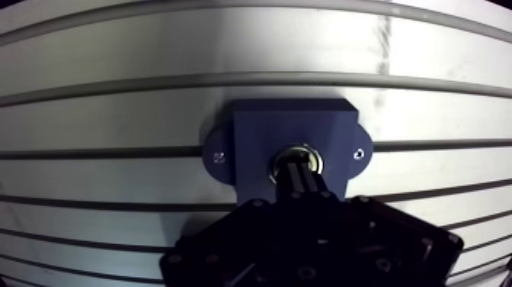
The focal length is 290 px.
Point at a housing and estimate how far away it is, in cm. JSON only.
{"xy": [259, 137], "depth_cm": 17.2}
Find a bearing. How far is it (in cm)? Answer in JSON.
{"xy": [314, 155], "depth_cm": 17.6}
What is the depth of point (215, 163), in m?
0.195
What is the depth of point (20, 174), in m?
0.209
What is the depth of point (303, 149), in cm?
17.4
